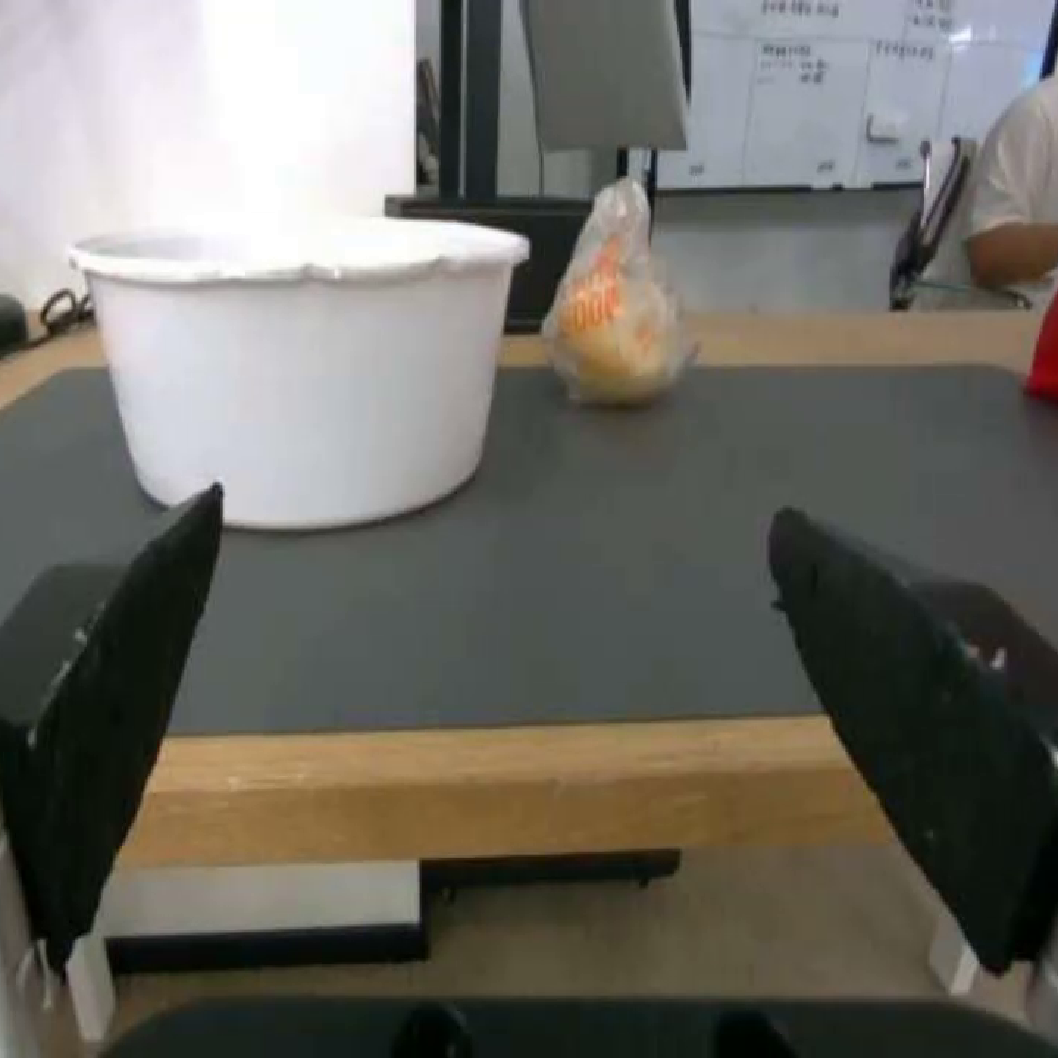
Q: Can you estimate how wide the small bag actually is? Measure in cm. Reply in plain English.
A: The true width of the small bag is 8.1 cm.
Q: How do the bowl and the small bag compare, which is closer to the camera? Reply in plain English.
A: Between the small bag and the bowl, the nearer to the camera turns out to be the bowl.
